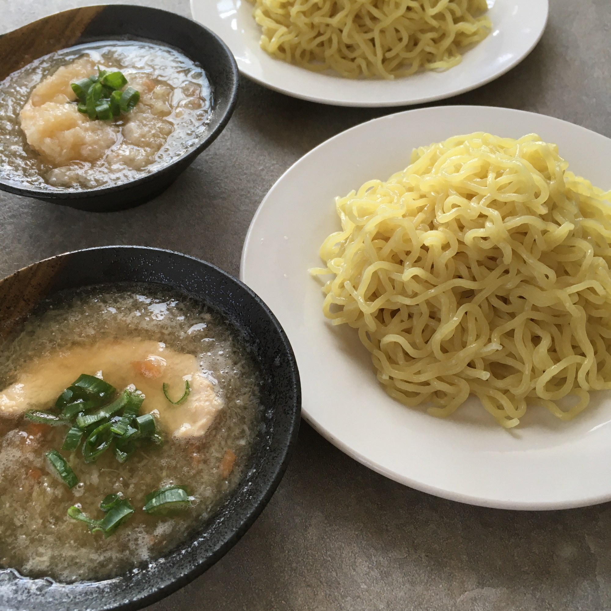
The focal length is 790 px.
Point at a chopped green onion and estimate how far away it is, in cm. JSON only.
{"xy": [104, 94], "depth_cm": 45.6}
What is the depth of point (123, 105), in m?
0.450
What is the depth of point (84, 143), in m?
0.432
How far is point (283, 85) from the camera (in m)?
0.503
